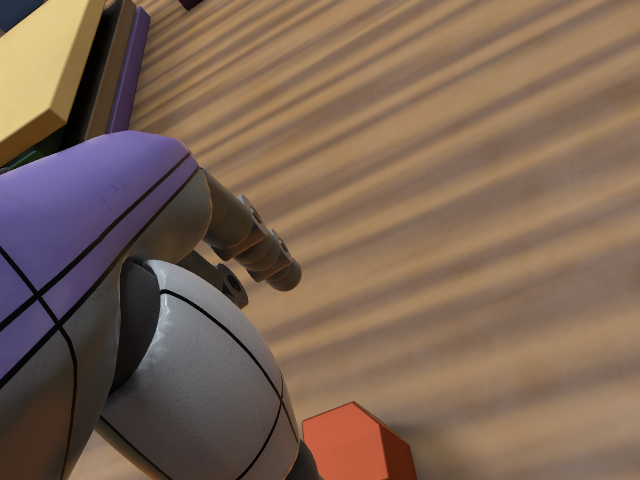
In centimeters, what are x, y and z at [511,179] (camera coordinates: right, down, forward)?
(12.1, -3.8, 36.6)

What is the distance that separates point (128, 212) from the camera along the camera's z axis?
0.095 meters

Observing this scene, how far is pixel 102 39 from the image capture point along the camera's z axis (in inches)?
31.73

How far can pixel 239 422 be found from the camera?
0.306 ft

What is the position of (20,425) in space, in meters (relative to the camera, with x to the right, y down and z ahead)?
(-0.031, 0.019, 0.061)

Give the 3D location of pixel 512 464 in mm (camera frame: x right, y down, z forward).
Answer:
(91, 106, 274)

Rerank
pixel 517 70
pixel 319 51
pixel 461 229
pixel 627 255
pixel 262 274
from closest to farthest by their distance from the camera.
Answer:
pixel 262 274 → pixel 627 255 → pixel 461 229 → pixel 517 70 → pixel 319 51

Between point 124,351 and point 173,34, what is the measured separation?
0.817 meters

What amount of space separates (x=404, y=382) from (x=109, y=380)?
0.879 feet

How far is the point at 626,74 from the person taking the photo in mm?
364

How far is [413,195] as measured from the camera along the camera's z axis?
404mm

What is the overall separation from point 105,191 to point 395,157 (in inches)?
14.07

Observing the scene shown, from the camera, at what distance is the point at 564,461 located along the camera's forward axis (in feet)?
0.864

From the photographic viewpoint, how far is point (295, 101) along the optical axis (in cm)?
55.2

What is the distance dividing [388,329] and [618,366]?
0.128m

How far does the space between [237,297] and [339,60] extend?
0.420 metres

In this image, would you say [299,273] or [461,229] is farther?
[461,229]

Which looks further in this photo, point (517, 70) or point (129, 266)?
point (517, 70)

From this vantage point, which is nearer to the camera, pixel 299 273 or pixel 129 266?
pixel 129 266

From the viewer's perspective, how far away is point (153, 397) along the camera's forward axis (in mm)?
86

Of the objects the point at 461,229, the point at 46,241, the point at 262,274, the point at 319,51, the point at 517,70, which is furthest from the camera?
the point at 319,51

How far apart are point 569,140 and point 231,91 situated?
0.384m

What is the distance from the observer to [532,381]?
291 mm
